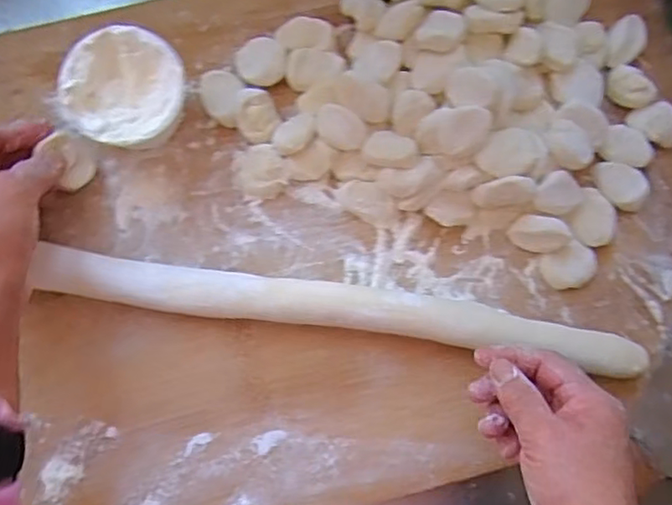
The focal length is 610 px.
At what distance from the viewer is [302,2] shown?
45.2cm

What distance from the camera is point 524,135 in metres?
0.424

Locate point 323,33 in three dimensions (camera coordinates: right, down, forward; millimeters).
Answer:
(-10, -158, 442)

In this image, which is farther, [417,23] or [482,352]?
[417,23]

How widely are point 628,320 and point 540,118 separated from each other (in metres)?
0.161

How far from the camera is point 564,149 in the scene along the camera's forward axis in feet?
1.404

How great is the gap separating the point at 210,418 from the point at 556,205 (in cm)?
28.6

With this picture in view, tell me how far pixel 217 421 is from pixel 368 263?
0.153m

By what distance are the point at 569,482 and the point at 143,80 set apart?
0.347 m

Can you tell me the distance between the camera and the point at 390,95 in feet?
1.391

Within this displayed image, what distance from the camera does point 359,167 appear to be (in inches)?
17.18

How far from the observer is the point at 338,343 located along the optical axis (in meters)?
0.435

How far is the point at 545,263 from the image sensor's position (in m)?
0.444

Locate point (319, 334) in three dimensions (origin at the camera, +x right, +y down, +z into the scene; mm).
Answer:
(-12, 58, 434)

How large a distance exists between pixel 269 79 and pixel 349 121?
6.7 cm

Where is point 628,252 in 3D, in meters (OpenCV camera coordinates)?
(0.216, 0.000, 0.457)

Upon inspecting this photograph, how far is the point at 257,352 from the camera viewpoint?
1.409ft

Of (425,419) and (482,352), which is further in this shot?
(425,419)

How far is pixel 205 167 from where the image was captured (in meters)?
0.440

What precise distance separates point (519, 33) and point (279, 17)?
0.173 m

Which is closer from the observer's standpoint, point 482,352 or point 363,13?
point 482,352
